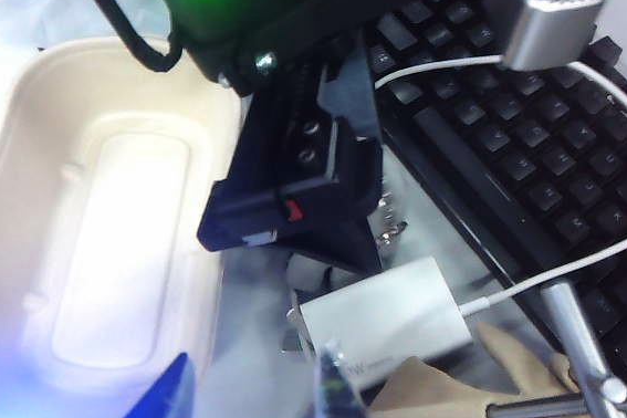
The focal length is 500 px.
Measure the sideways offset of the black keyboard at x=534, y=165 from the jaws. Roughly is fine. Don't use digits.
Thirteen centimetres to the right.
Should the TCP slide left or right to align with the white power adapter?
Right.
How far must the jaws travel forward to reach the level of the white power adapter? Roughly is fine. Don't use digits.
Nine centimetres.
The black keyboard is how far from the camera? Roughly is fine. Don't use digits.
Twenty-six centimetres.
